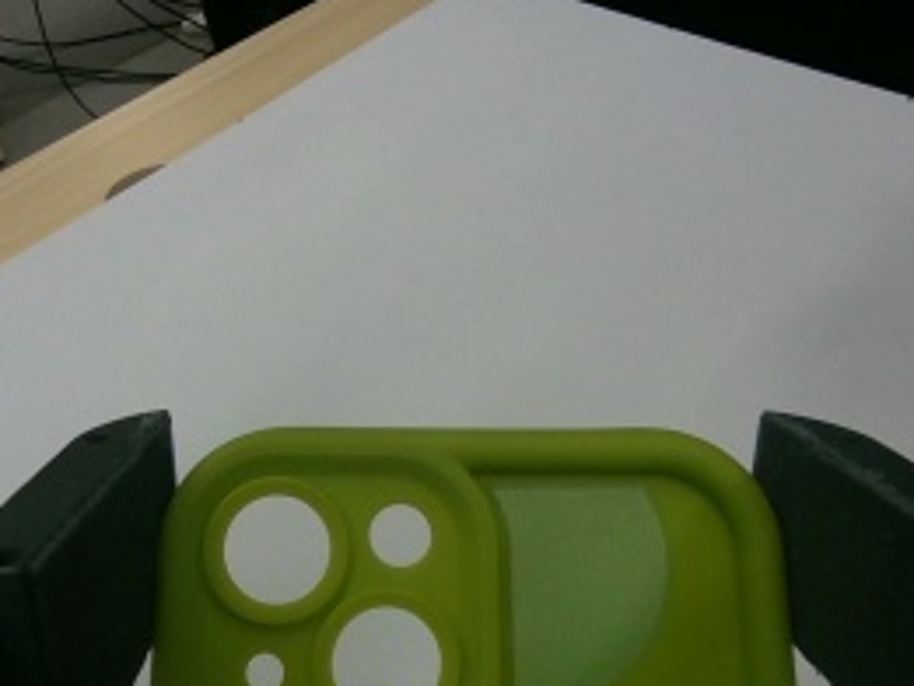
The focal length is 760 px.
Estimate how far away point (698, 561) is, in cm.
8.2
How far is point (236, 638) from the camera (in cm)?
7.8
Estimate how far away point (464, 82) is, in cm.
38.6
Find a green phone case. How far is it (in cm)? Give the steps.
Pixel: (478, 628)
Edge pixels: (159, 624), (786, 624)
Apparent span = 786 − 159 = 627 px
True span ≈ 6.6 cm
Depth = focal length × true span / apparent span = 760 × 6.6 / 627 = 8.0 cm
